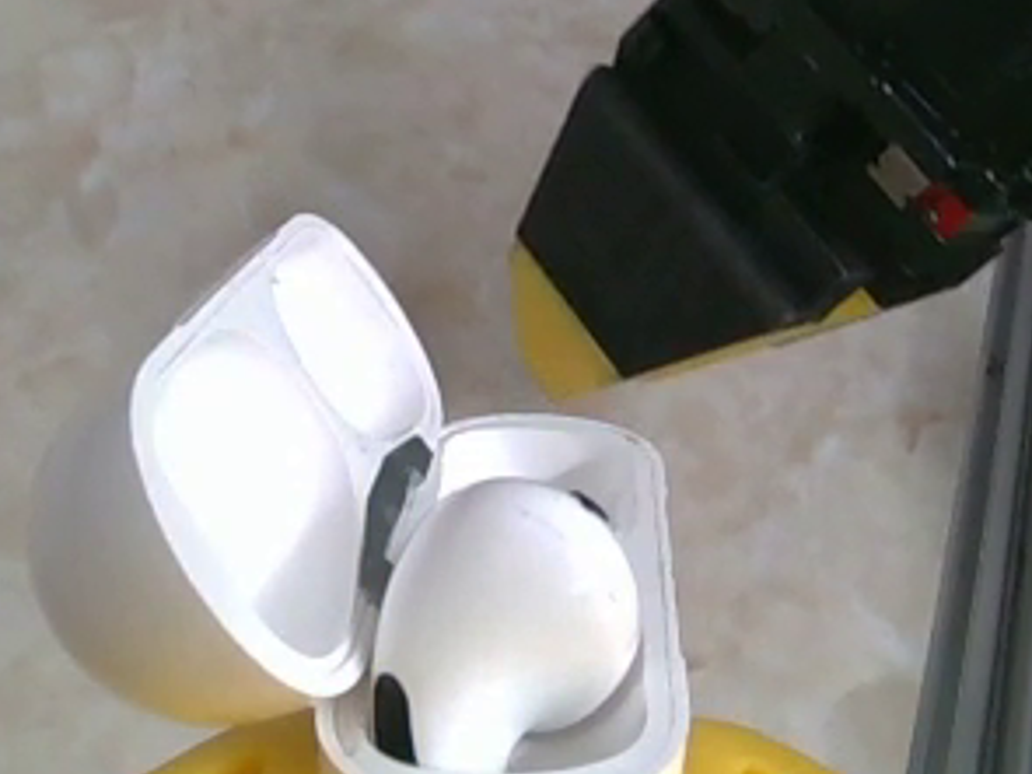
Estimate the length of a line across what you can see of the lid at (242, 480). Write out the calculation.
Real size: about 2.0 cm
Endpoints: (138, 371), (365, 609)
Apparent size = sqrt((365 - 138)^2 + (609 - 371)^2) = 329 px
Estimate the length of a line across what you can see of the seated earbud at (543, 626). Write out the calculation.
Real size: about 1.5 cm
Endpoints: (379, 626), (638, 626)
Apparent size = 638 - 379 = 259 px
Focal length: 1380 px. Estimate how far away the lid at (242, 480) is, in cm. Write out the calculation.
Depth = focal length * real size / apparent size = 1380 * 2.0 / 329 = 8.4 cm
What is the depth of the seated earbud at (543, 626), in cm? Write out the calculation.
Depth = focal length * real size / apparent size = 1380 * 1.5 / 259 = 8.0 cm
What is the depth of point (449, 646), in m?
0.08
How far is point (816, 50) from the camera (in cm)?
23.1
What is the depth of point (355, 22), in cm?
52.0
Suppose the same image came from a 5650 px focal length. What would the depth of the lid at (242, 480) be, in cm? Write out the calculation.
Depth = focal length * real size / apparent size = 5650 * 2.0 / 329 = 34.3 cm
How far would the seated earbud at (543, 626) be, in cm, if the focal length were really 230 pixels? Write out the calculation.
Depth = focal length * real size / apparent size = 230 * 1.5 / 259 = 1.3 cm
